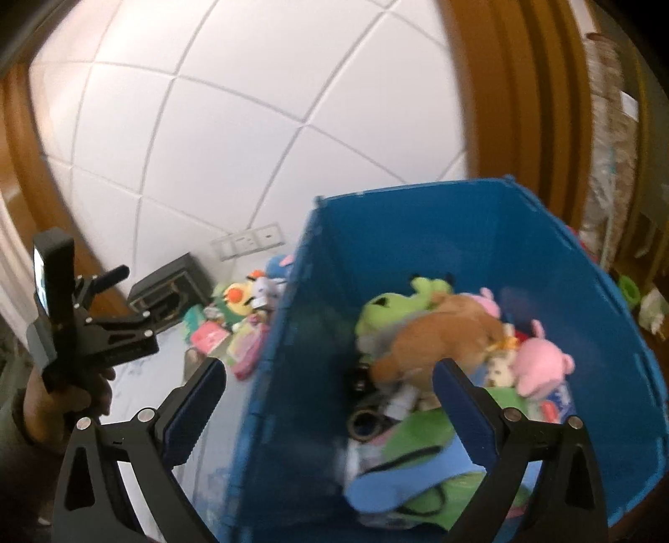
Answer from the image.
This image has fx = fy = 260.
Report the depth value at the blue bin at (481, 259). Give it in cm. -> Approximately 52.0cm
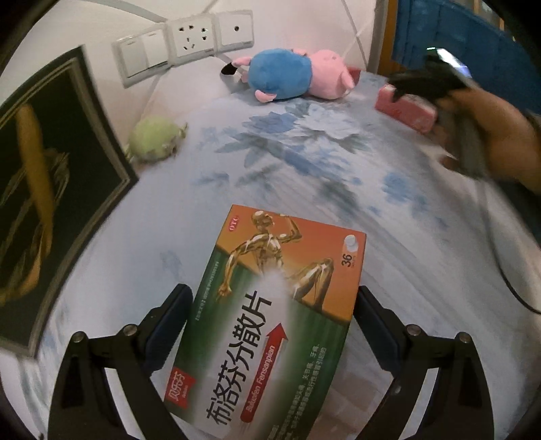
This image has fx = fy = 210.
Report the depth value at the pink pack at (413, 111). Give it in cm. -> Approximately 25.4cm
